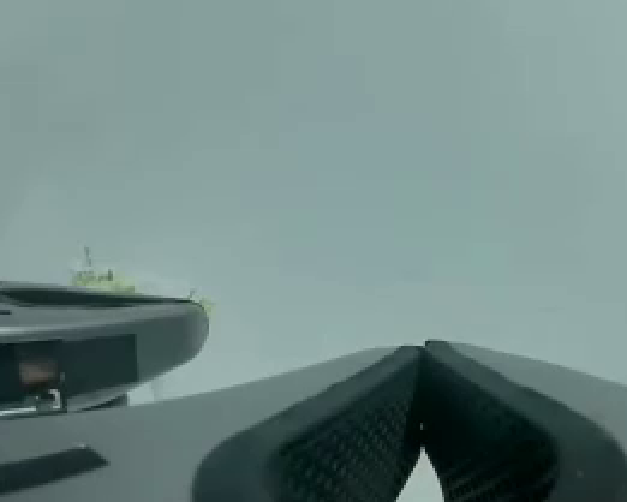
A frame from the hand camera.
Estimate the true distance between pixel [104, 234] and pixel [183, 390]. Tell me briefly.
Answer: Roughly 248 mm.
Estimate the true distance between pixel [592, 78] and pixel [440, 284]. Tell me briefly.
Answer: Roughly 592 mm.
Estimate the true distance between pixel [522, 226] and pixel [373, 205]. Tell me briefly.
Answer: Roughly 280 mm.
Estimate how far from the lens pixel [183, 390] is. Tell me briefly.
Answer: Somewhere near 555 mm.
